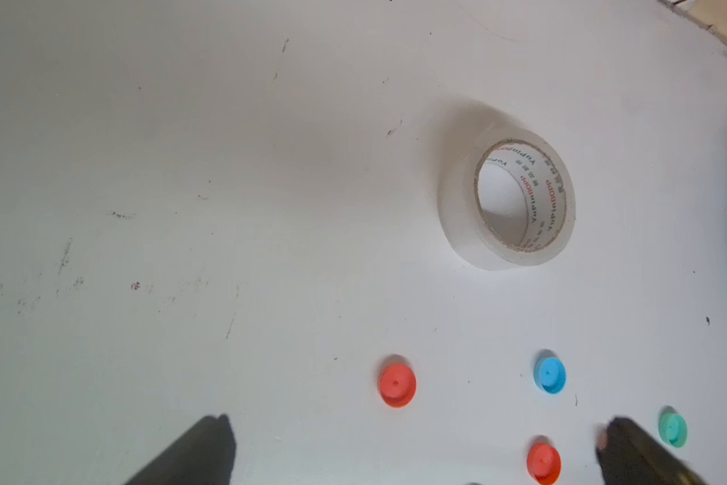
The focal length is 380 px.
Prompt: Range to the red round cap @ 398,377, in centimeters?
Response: 27 centimeters, roughly.

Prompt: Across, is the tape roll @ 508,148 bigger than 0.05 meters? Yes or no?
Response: Yes

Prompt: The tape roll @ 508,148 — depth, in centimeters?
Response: 30 centimeters or so.

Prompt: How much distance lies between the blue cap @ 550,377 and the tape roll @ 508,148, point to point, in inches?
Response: It comes to 7 inches.

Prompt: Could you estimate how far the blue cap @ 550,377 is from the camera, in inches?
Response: Roughly 12 inches.

